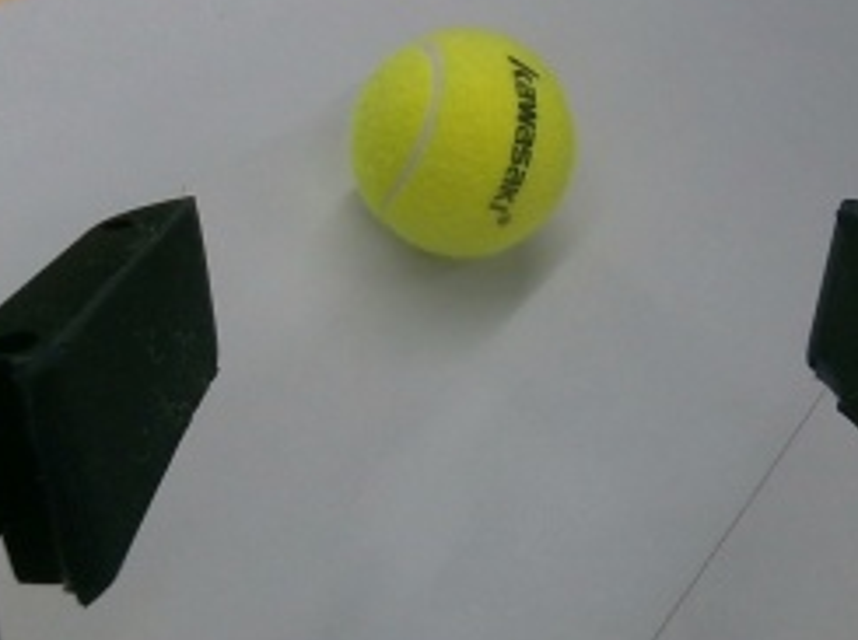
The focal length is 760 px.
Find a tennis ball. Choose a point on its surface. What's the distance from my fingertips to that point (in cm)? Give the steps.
Where the fingertips would meet: at (499, 275), depth ≈ 10.8 cm
Tennis ball: at (464, 124), depth ≈ 19.7 cm
Ahead = object depth - fingertip depth = 19.7 - 10.8 = 8.9 cm
Right of the fingertips ≈ -0.5 cm
Down from the fingertips ≈ -4.3 cm
Straight-line distance = √(ahead² + right² + down²) = √(8.9² + (-0.5)² + (-4.3)²) = 9.9 cm
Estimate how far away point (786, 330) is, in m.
0.254
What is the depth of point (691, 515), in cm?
21.2
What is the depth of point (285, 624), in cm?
18.1
